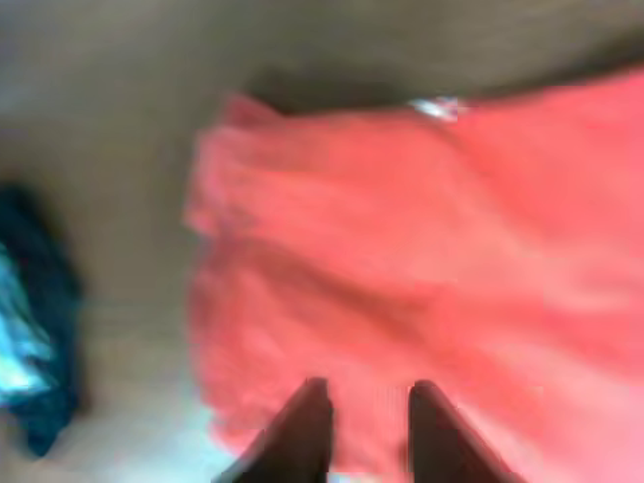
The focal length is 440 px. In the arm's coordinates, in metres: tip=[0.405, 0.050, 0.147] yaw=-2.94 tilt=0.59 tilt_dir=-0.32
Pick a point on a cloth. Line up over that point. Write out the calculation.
Cloth: at (530, 252)
Where the gripper would land: (517, 269)
Offset right in the picture ≈ 0.006 m
Offset up in the picture ≈ 0.009 m
Picture right, in the arm's axes = (cos(yaw), sin(yaw)) = (cos(-2.94), sin(-2.94)) = (-0.980, -0.200)
Picture up, in the arm's axes = (-sin(yaw), cos(yaw)) = (0.200, -0.980)
Move = offset right × picture right + offset up × picture up = 0.006 × (-0.980, -0.200) + 0.009 × (0.200, -0.980) = (-0.004, -0.010) m
New position = tip + move = (0.405, 0.050) + (-0.004, -0.010) = (0.401, 0.040) m
Length of the move = √((-0.004)² + (-0.010)²) = 0.011 m
Already lined up (within 0.02 m)? 0.011 < 0.02, so yes
